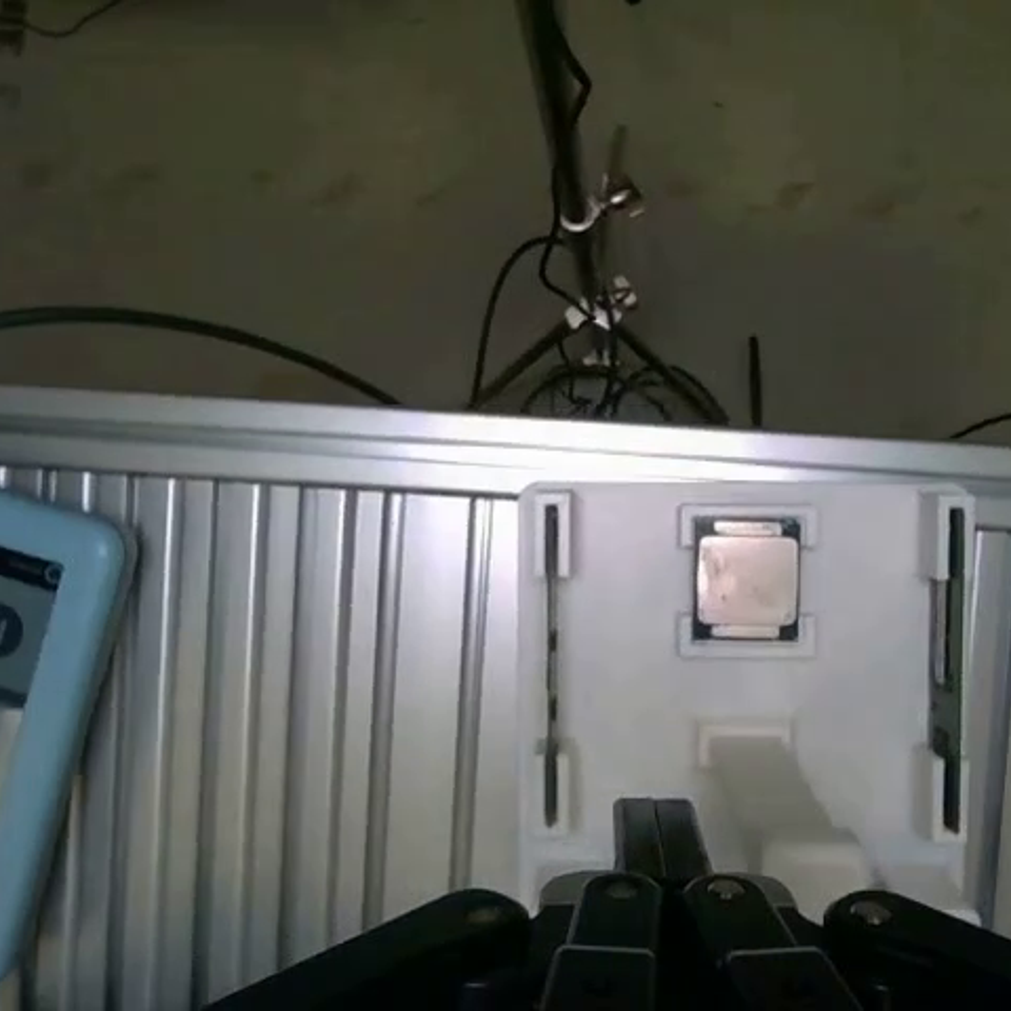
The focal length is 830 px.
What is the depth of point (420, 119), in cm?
124.9
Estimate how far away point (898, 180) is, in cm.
123.2
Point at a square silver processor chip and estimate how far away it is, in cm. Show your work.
Location: (748, 559)
Edge pixels: (746, 521), (746, 639)
Span in the image = 639 − 521 = 118 px
True span ≈ 5.0 cm
Distance = focal length × true span / span in the image = 830 × 5.0 / 118 = 35.2 cm
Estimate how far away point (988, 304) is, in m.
1.220
